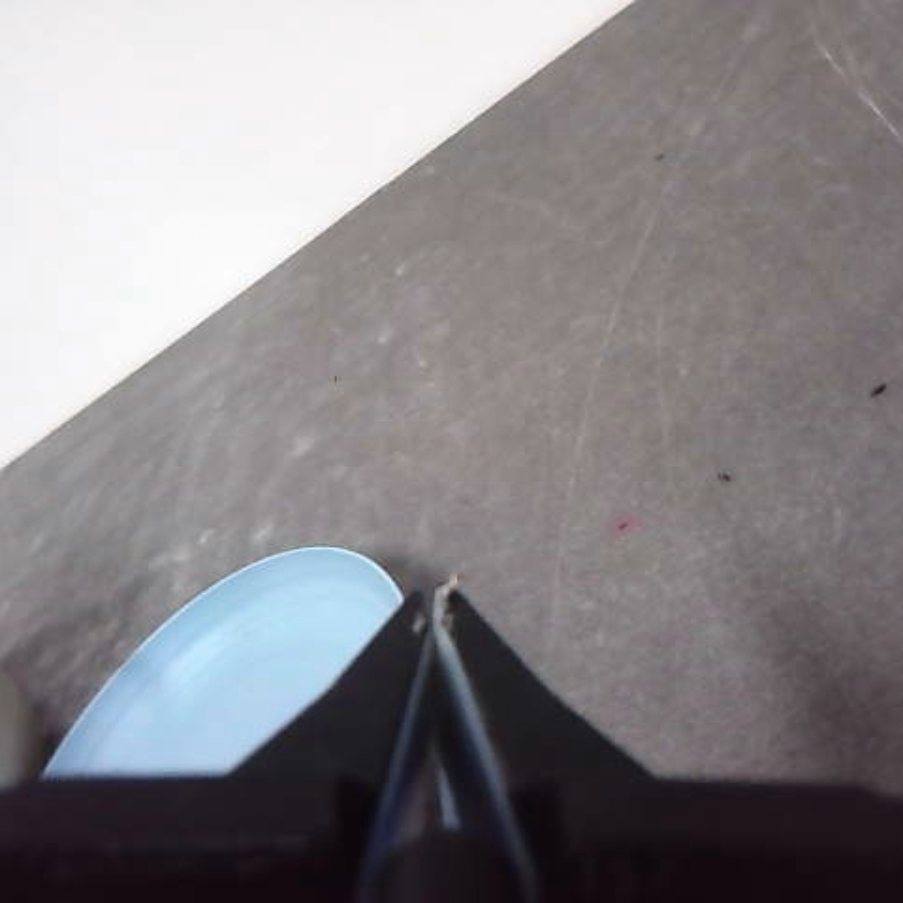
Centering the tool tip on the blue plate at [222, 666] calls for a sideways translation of 91 mm left.
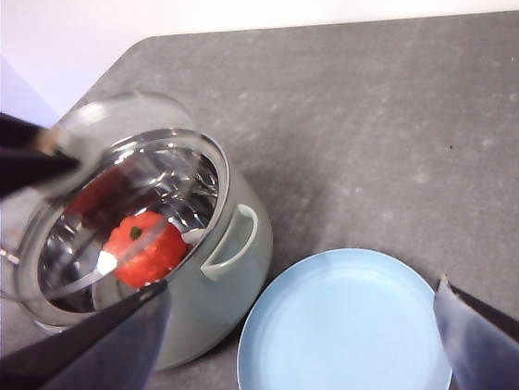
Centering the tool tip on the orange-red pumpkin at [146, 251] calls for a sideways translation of 157 mm left.
